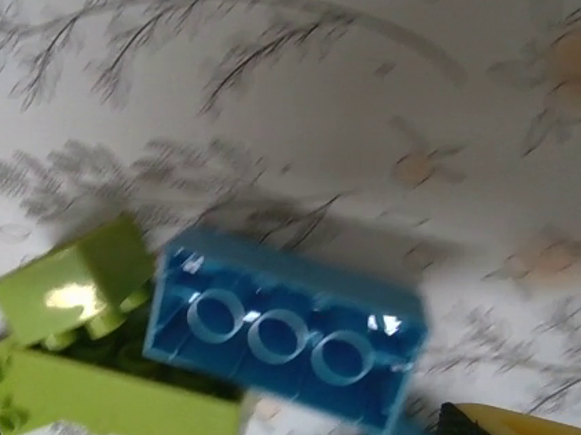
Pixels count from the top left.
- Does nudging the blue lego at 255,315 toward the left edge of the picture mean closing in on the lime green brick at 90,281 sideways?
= yes
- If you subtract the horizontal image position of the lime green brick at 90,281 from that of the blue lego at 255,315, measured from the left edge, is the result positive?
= yes
